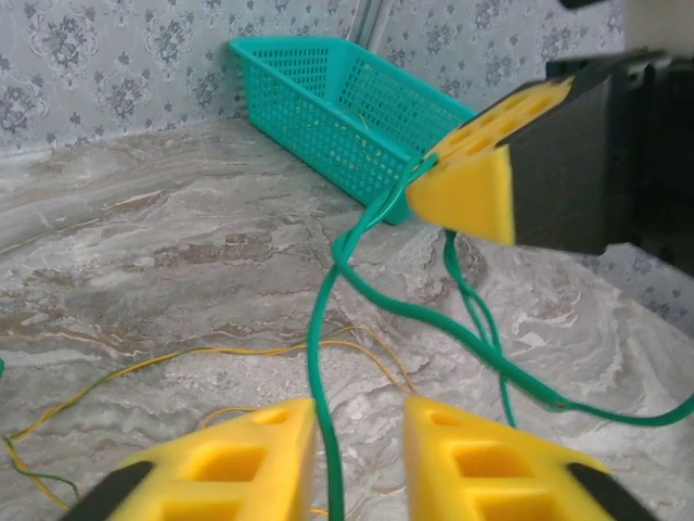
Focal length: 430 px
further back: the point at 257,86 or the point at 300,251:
point at 257,86
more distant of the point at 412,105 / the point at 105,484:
point at 412,105
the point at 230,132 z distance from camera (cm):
58.6
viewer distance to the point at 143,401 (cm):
29.0
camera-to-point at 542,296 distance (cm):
53.0
